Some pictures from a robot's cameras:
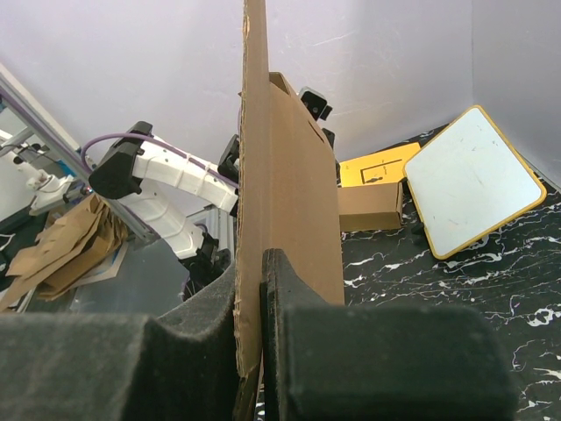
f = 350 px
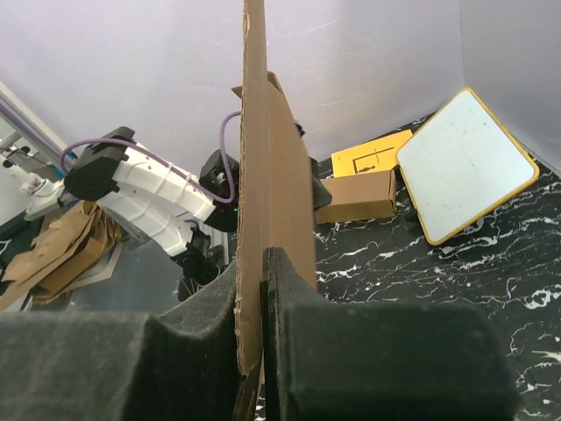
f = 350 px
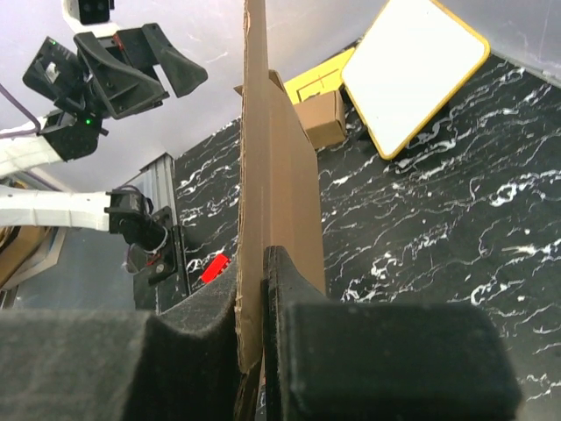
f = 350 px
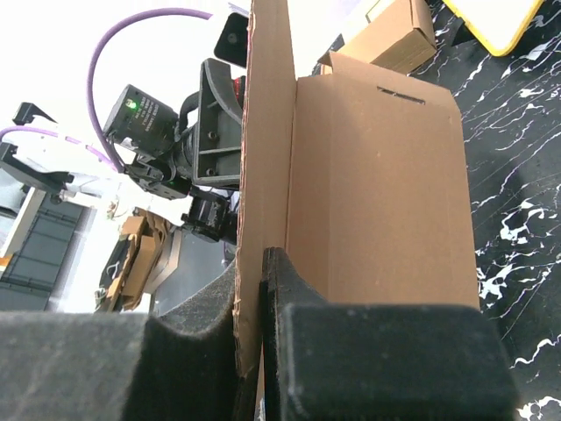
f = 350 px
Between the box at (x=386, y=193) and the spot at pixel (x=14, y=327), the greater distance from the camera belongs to the box at (x=386, y=193).
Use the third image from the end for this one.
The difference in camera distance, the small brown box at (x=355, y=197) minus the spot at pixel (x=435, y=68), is -12.7 centimeters.
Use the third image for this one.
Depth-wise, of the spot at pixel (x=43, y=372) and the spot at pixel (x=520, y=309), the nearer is the spot at pixel (x=43, y=372).
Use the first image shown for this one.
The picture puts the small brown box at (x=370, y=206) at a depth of 76.9 centimeters.
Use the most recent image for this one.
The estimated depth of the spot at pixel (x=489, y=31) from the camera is 37.6 centimeters.
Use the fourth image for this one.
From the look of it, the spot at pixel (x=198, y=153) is 26.5 centimeters from the camera.
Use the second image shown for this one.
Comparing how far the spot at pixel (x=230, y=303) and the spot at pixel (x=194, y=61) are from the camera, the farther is the spot at pixel (x=194, y=61).
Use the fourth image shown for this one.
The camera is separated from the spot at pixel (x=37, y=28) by 66.2 centimeters.
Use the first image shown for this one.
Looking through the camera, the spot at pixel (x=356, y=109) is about 91.9 centimeters away.
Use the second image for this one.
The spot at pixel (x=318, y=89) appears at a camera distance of 87.9 centimeters.
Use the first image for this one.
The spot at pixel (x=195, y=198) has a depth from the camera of 106.5 centimeters.
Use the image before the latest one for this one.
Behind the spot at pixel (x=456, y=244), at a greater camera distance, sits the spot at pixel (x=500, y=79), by 11.7 centimeters.
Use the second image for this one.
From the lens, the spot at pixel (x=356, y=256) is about 71.7 centimeters away.
